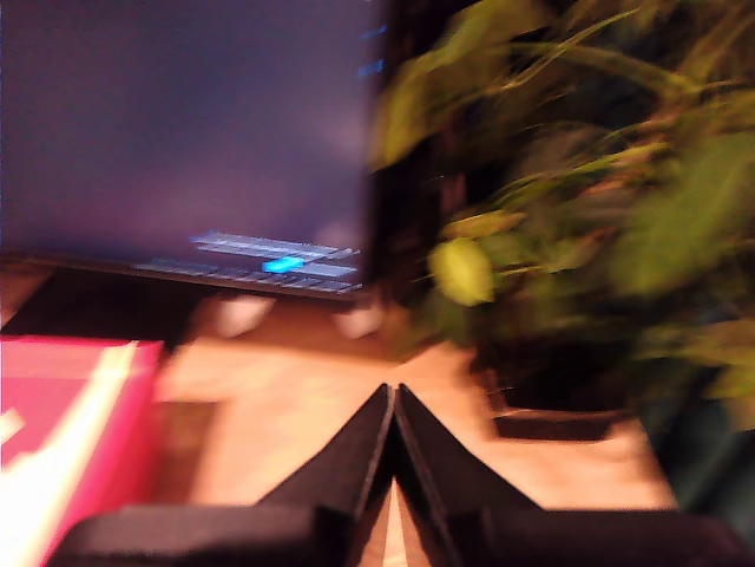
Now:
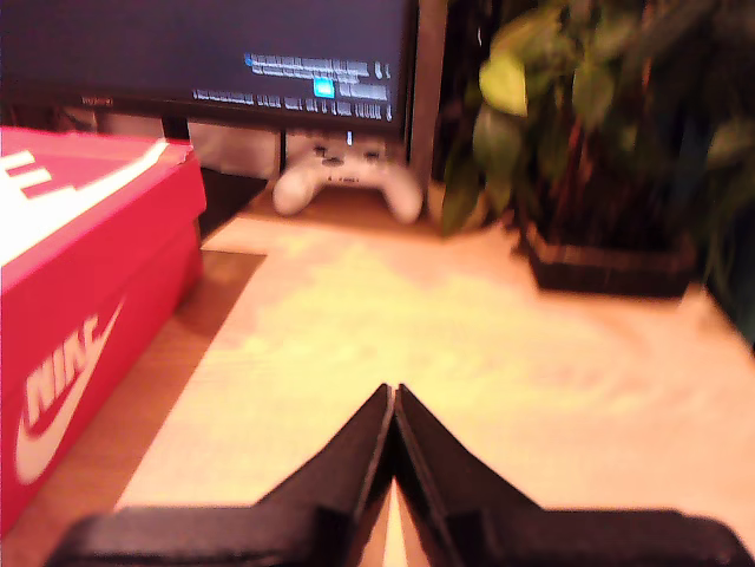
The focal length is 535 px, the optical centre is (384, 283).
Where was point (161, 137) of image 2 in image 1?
hidden
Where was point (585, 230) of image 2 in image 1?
[528, 362]
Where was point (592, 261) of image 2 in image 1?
[538, 415]
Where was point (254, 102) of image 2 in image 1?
[203, 273]
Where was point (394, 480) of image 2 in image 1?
on the gripper
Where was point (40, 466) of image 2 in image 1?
out of view
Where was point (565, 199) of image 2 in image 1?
[510, 340]
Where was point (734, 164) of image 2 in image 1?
[661, 358]
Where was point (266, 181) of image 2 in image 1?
hidden
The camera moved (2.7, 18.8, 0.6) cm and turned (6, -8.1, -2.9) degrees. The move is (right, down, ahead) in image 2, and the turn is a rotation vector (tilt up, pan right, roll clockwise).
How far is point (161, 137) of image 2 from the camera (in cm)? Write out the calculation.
Match in image 1: hidden, so can't triangulate
Estimated depth ≈ 56.7 cm
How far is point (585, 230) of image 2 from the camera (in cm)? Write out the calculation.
Match in image 1: (528, 362)
Lens distortion: small
Corrected for the turn = (528, 362) rotated by (-6, 8.1, 2.9) degrees = (611, 436)
Parallax in y = 436 - 230 = 206 px
Pixels from centre = 436 - 283 = 153 px
Depth = (focal length * move down - pixels from centre * move ahead) / parallax = (535 * 18.8 - 153 * 0.6) / 206 = (10058 - 91.8) / 206 = 9966.2 / 206 = 48.4 cm
